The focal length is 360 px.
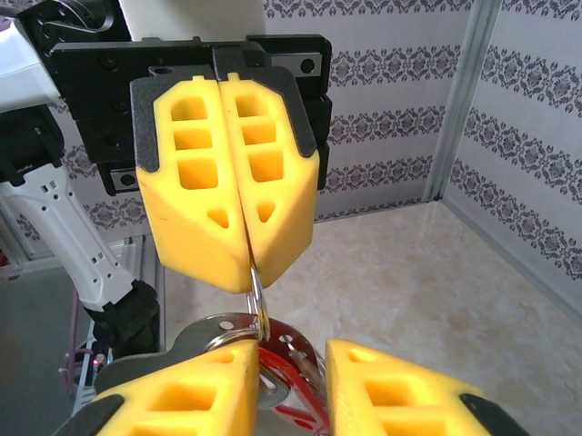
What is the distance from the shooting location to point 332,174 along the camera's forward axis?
0.89 meters

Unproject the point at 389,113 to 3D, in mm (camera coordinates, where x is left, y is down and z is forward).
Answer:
(-229, -251, 830)

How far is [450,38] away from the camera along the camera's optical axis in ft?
2.50

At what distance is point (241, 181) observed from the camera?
0.10 meters

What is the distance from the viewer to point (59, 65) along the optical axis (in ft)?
0.38

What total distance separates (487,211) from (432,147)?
8.30 inches

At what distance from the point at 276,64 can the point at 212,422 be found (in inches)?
5.25

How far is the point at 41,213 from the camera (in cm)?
40.5

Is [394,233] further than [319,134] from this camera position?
Yes

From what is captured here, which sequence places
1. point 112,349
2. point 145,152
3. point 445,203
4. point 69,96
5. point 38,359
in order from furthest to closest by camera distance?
point 445,203 > point 38,359 > point 112,349 > point 69,96 > point 145,152

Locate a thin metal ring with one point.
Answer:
(256, 289)

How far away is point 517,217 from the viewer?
0.77 meters

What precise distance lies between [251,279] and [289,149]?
0.126 ft

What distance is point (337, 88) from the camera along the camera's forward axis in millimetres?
759

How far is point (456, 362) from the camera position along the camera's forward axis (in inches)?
22.56

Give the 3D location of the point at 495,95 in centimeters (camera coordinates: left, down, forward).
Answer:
(-44.2, -27.4, 76.8)

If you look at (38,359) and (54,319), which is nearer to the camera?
(38,359)
